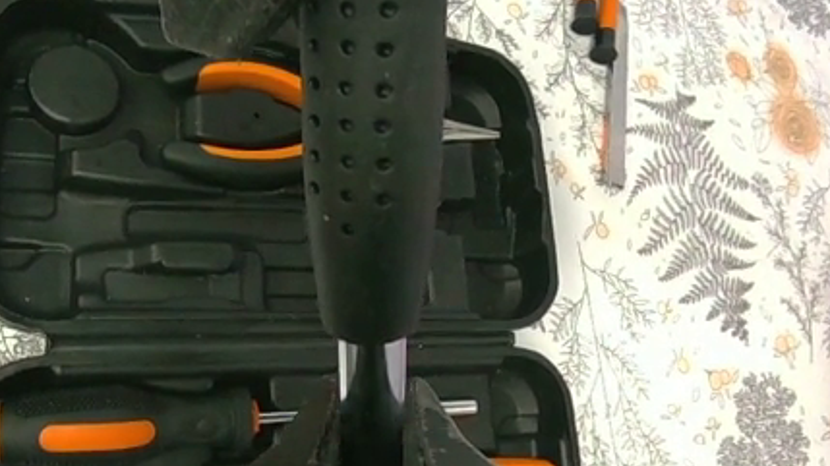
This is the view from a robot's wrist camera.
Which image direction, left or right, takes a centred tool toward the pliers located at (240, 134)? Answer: left
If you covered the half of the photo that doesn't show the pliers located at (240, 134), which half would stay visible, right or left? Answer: left
